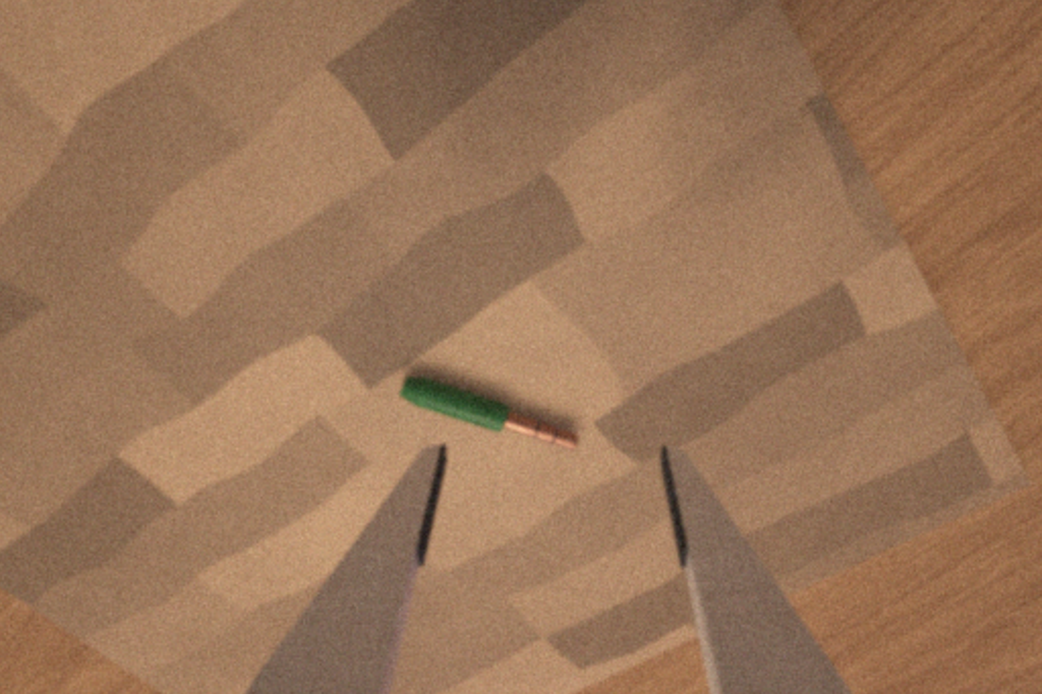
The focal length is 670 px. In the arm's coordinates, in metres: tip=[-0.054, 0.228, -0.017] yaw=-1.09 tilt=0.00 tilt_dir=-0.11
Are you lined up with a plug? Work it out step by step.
Plug: at (479, 412)
Spot straight below the gripper: (555, 298)
Error right in the image: about -0.028 m
Error up in the image: about -0.042 m
Image right, in the arm's axes = (cos(yaw), sin(yaw)) = (cos(-1.09), sin(-1.09)) = (0.462, -0.887)
Image up, in the arm's axes = (-sin(yaw), cos(yaw)) = (0.887, 0.462)
Move = error right * image right + error up * image up = -0.028 * (0.462, -0.887) + (-0.042) * (0.887, 0.462) = (-0.050, 0.005) m
Target = tip + move = (-0.054, 0.228) + (-0.050, 0.005) = (-0.104, 0.233) m
Length of the move = sqrt((-0.050)^2 + 0.005^2) = 0.050 m
Lined up (within 0.02 m)? 0.050 >= 0.02, so no
